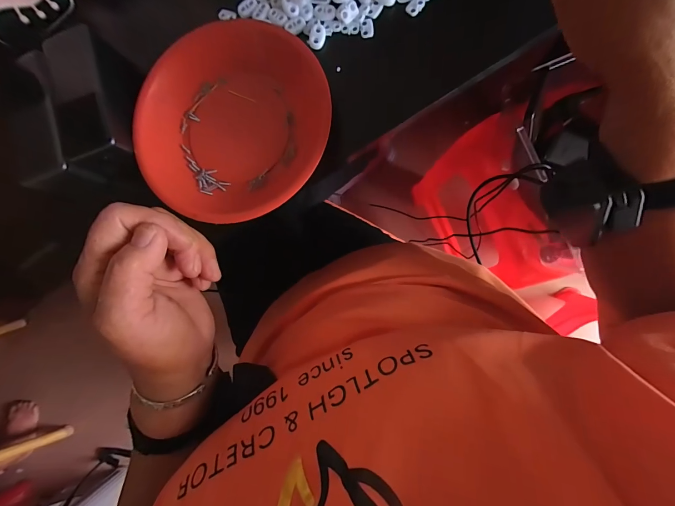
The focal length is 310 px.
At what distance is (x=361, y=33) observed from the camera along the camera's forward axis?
30.5 cm

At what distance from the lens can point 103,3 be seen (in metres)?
0.383

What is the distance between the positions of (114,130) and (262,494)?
32.1 centimetres

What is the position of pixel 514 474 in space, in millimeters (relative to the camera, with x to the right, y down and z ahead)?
(71, 89, 123)

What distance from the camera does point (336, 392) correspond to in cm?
18.1

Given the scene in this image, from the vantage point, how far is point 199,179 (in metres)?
0.318

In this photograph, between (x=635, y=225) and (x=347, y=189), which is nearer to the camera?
(x=635, y=225)

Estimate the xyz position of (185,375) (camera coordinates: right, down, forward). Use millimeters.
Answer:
(-98, 79, 200)

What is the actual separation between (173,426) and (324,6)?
0.390m

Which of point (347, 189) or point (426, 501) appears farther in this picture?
point (347, 189)

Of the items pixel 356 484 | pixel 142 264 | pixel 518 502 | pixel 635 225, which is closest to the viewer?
pixel 518 502

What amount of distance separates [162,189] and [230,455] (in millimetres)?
242

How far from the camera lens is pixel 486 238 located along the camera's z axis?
2.080ft

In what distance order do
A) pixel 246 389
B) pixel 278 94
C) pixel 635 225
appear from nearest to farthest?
pixel 635 225 → pixel 246 389 → pixel 278 94

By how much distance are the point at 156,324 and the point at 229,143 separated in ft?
0.701

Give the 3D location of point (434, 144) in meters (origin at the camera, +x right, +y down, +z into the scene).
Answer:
(0.265, -0.297, 0.837)

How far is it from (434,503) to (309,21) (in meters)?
0.393

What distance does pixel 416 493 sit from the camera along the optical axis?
5.17 inches

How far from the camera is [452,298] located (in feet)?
0.903

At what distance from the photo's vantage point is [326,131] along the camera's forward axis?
0.918 ft

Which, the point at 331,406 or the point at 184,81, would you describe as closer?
the point at 331,406

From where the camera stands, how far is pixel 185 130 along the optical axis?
0.326m

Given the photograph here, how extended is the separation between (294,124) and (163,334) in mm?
225
